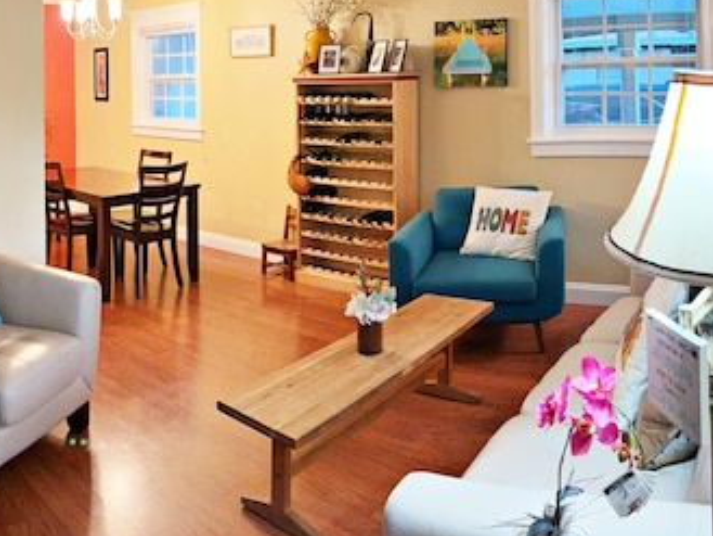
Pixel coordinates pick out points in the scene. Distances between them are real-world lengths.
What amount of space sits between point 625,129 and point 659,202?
413cm

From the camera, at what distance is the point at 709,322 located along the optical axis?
1.40 m

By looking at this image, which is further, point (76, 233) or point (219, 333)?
point (76, 233)

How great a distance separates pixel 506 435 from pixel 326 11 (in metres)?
4.22

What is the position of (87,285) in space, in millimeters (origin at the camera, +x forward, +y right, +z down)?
(3310, -1068, 69)

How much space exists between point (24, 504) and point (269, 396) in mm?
921

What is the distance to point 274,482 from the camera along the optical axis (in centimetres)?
273

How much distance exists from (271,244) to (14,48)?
275 centimetres

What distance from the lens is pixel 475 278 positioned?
14.6 feet

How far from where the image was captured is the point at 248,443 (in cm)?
339

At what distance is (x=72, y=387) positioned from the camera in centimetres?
322

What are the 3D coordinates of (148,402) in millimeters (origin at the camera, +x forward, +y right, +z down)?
(3795, -937, 602)

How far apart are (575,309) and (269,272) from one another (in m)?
2.28

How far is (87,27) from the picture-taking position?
27.2 feet

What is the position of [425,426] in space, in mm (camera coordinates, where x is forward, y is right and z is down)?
(3588, 278, 649)

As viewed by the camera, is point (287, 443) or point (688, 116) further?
point (287, 443)

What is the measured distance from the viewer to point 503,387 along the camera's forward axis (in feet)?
13.3

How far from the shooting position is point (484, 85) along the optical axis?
18.1 feet

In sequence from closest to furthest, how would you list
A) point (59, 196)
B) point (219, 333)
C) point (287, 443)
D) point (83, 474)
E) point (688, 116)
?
point (688, 116), point (287, 443), point (83, 474), point (219, 333), point (59, 196)

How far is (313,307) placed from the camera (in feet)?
18.2

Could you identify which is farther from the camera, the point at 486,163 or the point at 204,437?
the point at 486,163

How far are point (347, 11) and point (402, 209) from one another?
152cm

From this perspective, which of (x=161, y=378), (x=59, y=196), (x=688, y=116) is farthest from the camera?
(x=59, y=196)
